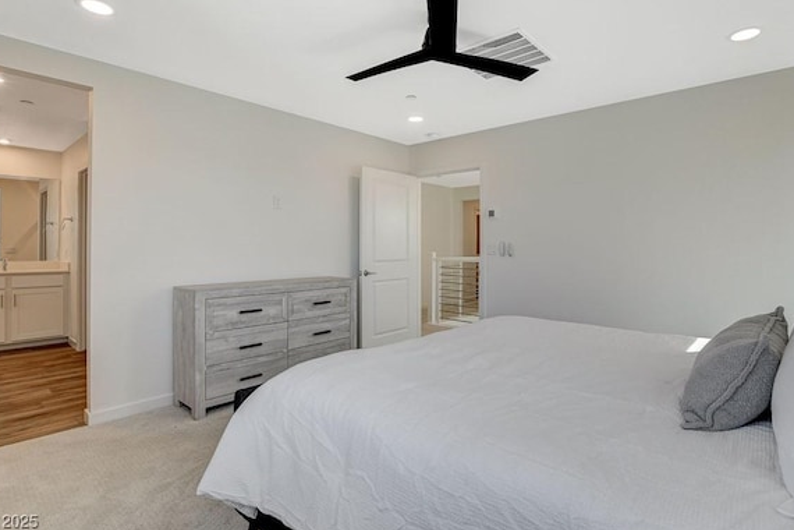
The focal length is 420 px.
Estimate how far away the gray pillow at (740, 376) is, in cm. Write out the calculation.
Edges: (782, 307), (682, 428)
Actual span ≈ 42.8 cm
Apparent span = √((782 - 682)² + (428 - 307)²) = 157 px
Distance from the camera = focal length · actual span / apparent span = 420 · 42.8 / 157 = 114.5 cm
